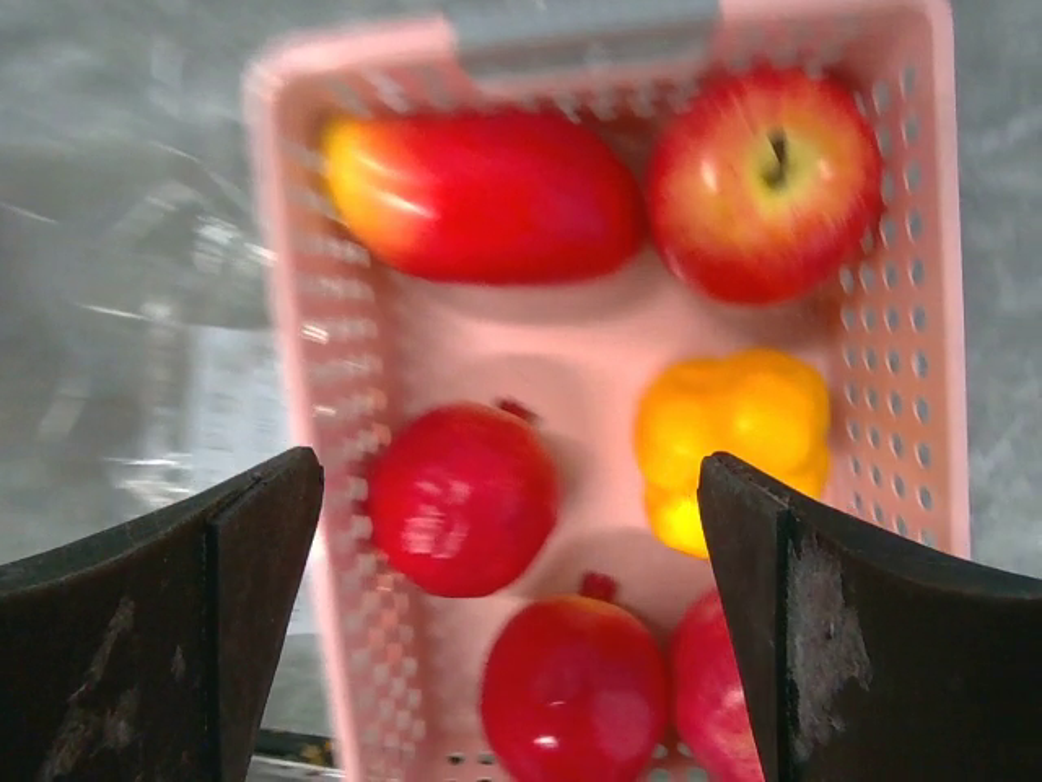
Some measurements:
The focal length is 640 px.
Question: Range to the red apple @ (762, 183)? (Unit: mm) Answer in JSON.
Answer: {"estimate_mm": 200}

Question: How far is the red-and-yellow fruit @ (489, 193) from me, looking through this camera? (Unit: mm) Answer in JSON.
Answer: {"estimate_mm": 216}

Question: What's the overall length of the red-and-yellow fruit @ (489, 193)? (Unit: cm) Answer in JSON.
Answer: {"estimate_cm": 10.8}

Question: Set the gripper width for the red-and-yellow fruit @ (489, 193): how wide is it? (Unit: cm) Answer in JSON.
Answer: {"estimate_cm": 5.9}

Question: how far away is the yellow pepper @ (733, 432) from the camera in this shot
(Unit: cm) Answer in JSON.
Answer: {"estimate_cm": 19.8}

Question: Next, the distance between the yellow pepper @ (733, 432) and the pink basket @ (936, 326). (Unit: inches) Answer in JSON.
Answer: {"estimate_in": 2.8}

